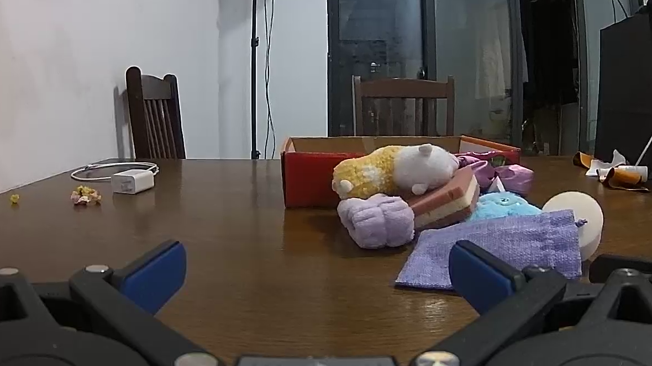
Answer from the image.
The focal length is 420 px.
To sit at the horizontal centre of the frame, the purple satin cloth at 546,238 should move left.
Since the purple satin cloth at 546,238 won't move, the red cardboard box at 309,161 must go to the right in the image to meet it.
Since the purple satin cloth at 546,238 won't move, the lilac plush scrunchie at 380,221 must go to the right in the image to meet it.
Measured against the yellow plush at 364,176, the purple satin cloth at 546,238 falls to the right in the image.
